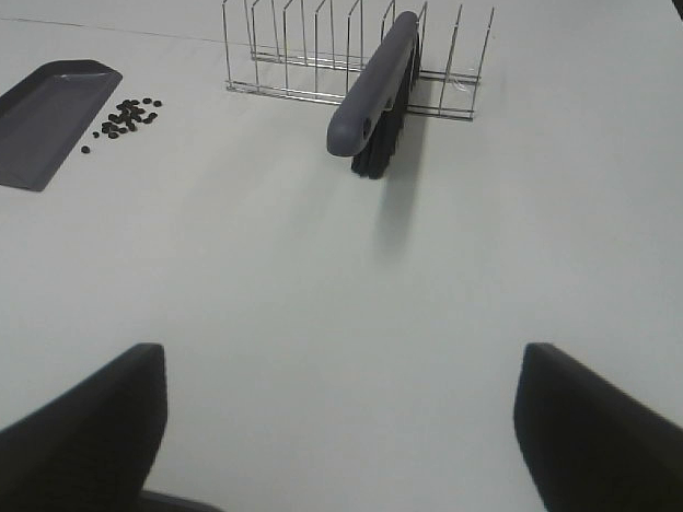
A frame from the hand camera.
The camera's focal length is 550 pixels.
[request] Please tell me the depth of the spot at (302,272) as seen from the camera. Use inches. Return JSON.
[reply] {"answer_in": 18.4}
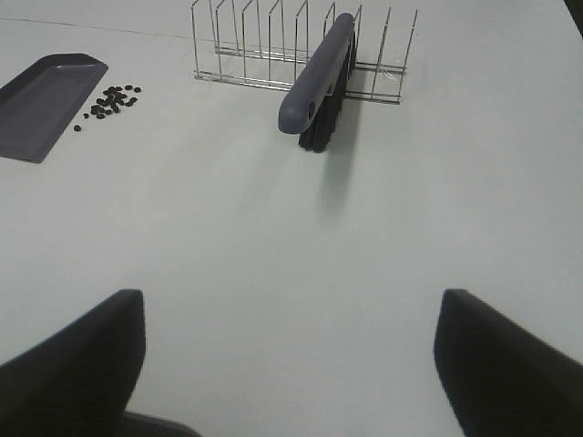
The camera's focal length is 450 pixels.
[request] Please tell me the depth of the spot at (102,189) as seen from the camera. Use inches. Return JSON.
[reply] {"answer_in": 19.9}
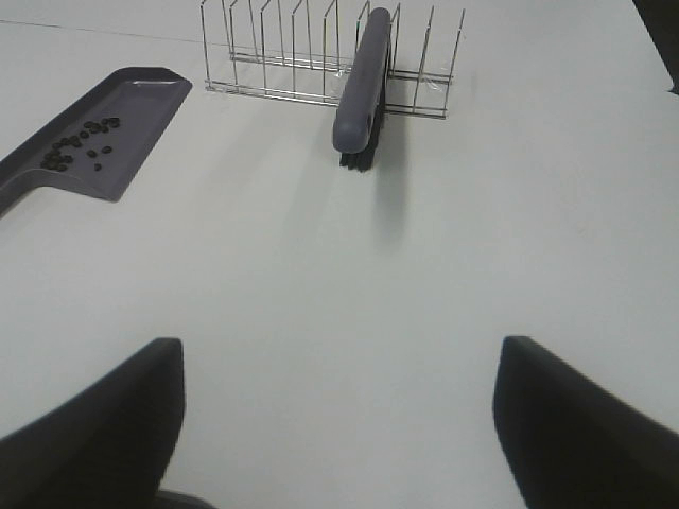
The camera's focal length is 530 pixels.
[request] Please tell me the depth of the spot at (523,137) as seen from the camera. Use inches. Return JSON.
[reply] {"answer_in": 23.9}
